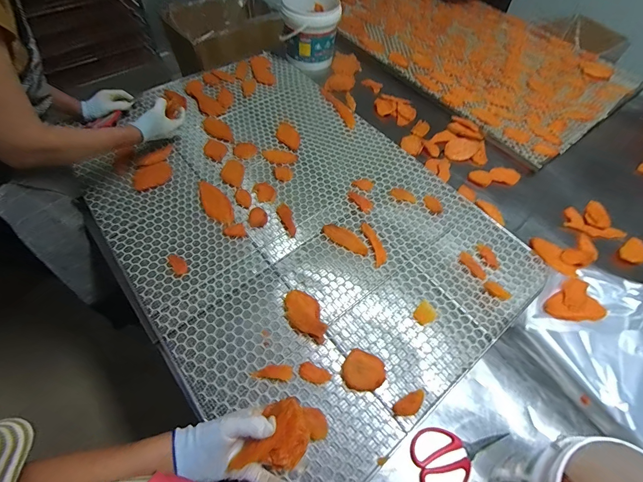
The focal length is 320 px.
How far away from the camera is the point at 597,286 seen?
0.740 metres

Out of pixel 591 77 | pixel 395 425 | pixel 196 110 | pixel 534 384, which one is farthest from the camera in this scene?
pixel 591 77

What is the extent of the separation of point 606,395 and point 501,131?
0.727 metres

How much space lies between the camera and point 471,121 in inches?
39.35

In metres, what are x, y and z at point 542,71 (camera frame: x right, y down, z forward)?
(0.809, -0.624, 1.177)

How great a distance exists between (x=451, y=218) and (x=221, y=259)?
1.877ft

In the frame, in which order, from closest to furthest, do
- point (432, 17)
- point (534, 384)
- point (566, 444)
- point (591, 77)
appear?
point (566, 444) → point (534, 384) → point (591, 77) → point (432, 17)

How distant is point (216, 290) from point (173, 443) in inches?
12.80

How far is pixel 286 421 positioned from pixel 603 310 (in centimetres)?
71.3

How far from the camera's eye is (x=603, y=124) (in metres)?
1.045

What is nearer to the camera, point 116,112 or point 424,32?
point 116,112

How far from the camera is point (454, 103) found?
1.045 meters

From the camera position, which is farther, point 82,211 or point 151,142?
point 151,142

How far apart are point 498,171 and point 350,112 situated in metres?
0.474

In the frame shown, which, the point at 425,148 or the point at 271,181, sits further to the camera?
the point at 425,148

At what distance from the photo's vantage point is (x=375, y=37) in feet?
4.026

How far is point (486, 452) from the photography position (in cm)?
55.5

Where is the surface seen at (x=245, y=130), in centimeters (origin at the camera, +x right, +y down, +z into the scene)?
(-22.9, -33.3, 96.3)

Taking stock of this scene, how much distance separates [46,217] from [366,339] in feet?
2.328

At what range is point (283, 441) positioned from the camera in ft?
1.318

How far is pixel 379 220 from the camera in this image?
80.6 centimetres

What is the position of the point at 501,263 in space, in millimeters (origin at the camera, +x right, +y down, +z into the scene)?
(425, 53, 756)

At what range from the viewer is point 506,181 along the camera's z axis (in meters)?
0.896
